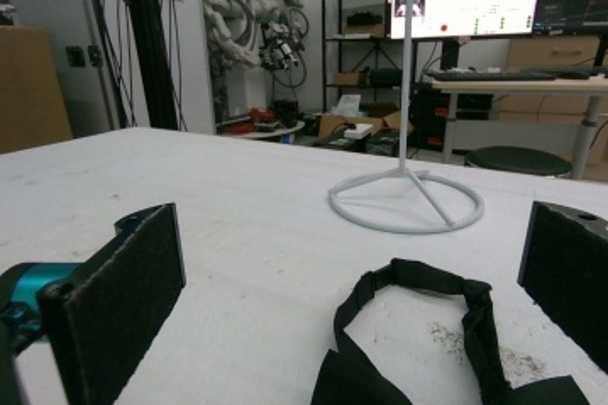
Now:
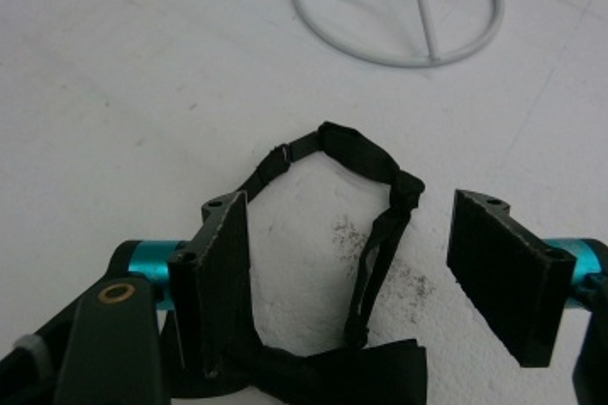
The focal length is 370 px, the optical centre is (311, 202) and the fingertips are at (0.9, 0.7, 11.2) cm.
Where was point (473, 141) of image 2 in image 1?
[508, 265]
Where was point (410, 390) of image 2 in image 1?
out of view
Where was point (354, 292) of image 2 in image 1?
[474, 372]
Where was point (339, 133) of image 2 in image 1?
[406, 264]
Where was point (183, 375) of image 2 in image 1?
out of view
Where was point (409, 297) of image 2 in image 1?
[526, 374]
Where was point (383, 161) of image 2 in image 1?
[449, 278]
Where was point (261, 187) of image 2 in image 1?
[357, 310]
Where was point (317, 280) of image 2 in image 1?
[435, 372]
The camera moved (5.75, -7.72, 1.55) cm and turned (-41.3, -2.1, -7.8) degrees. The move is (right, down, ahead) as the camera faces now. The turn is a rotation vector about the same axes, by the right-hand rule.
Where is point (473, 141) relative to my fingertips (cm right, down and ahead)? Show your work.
In image 1: (508, 265)
Lens distortion: small
Corrected for the turn = (508, 265) rotated by (41.3, 2.1, 7.8) degrees = (561, 8)
Shift in y = 8 − 141 = -133 px
Pixels from centre = 8 − 202 = -194 px
Depth = (focal length × move down − pixels from centre × move ahead) / shift = (370 × (-7.72) − (-194) × 1.55) / (-133) = (-2856.4 − (-300.7)) / (-133) = -2555.7 / (-133) = 19.2 cm
Right of the camera = (x − centre x) × depth / focal length = (473 − 311) × 19.2 / 370 = 8.4 cm
Down from the camera = (y − centre y) × depth / focal length = (141 − 202) × 19.2 / 370 = -3.2 cm
From the fingertips = (right, down, depth) − fingertips = (8.4, -3.2, 19.2) − (0.9, 0.7, 11.2) = (7.5, -3.9, 8.0) cm
Between the fingers? no
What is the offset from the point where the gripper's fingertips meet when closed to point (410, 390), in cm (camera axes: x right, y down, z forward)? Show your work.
In image 1: out of view, so can't triangulate
Estimated depth ≈ 12.4 cm
Right of the camera = (x − centre x) × depth / focal length = (410 − 311) × 12.4 / 370 = 3.3 cm
Down from the camera = (y − centre y) × depth / focal length = (390 − 202) × 12.4 / 370 = 6.3 cm
From the fingertips = (right, down, depth) − fingertips = (3.3, 6.3, 12.4) − (0.9, 0.7, 11.2) = (2.4, 5.6, 1.2) cm
Between the fingers? no
